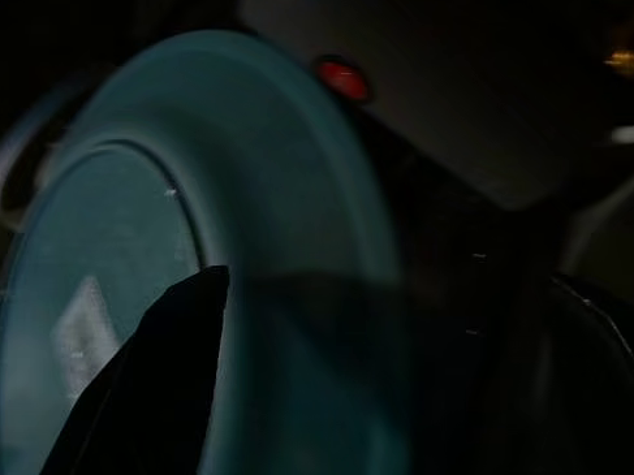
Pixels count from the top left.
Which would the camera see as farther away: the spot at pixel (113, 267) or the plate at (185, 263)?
The spot at pixel (113, 267), by depth.
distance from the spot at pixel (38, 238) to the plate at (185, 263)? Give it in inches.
I get 4.0 in.
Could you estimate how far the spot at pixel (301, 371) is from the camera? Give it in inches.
Roughly 4.3 in.
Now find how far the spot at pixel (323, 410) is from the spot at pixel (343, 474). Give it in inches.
My estimate is 0.5 in.
